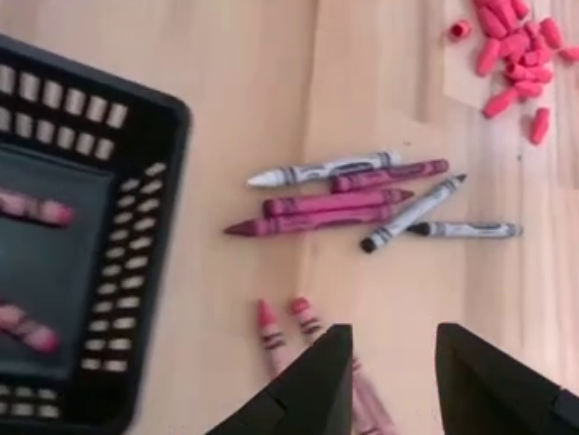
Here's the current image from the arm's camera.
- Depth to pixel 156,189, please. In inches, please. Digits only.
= 7.5
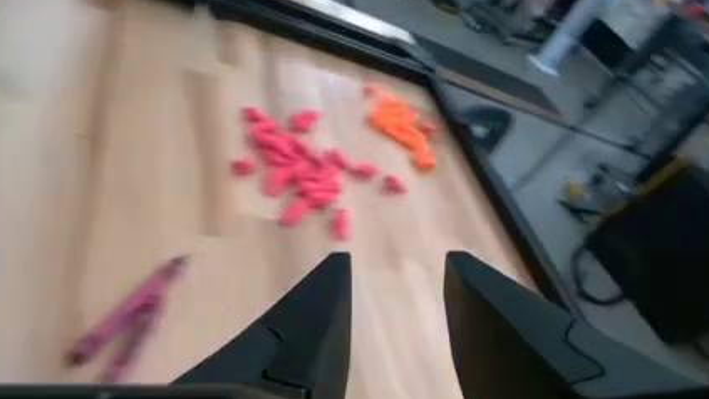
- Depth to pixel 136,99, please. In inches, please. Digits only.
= 16.8
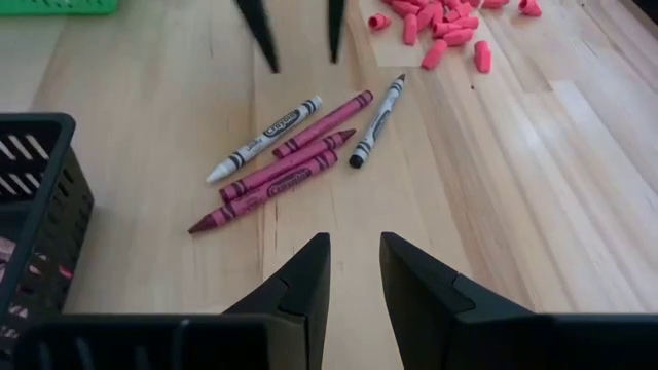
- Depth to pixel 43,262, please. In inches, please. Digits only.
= 4.9
